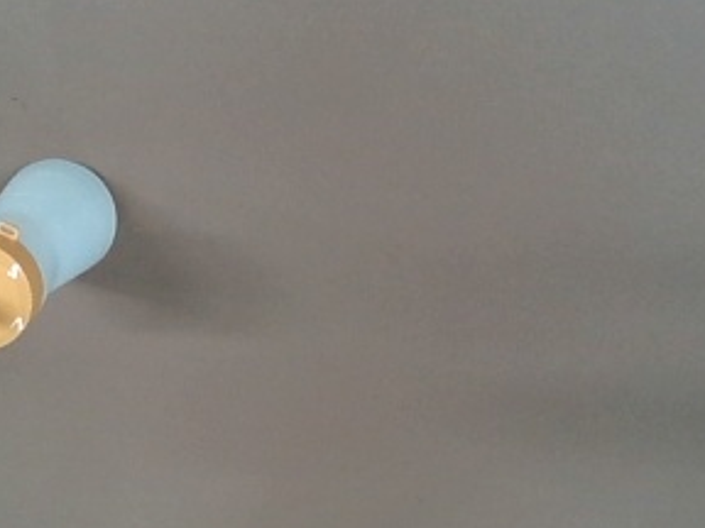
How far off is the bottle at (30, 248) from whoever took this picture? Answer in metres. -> In this image, the depth of the bottle at (30, 248) is roughly 0.43 metres.
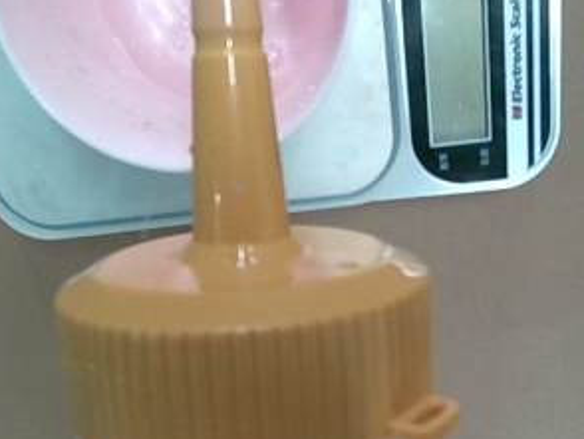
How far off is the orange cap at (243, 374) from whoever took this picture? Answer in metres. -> In this image, the depth of the orange cap at (243, 374) is roughly 0.10 metres.
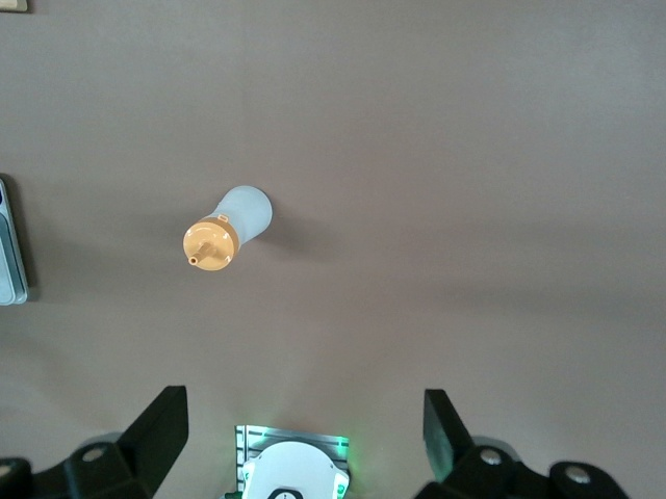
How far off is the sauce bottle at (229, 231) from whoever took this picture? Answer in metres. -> In this image, the depth of the sauce bottle at (229, 231) is roughly 0.41 metres.
